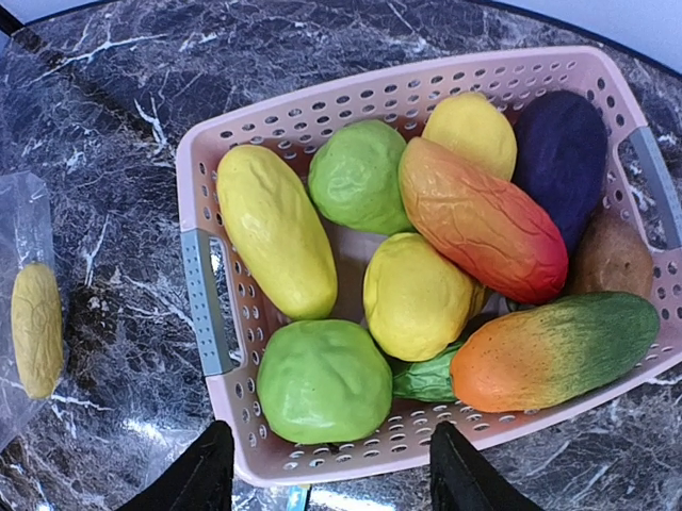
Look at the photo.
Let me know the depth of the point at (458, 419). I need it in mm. ~182 mm.
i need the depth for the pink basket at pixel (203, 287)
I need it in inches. ~7 in.
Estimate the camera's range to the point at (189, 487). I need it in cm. ~6 cm.
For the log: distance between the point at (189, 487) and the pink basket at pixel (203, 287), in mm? ~130 mm.
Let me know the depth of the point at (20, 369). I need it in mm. ~224 mm.
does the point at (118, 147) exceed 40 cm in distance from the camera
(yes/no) No.
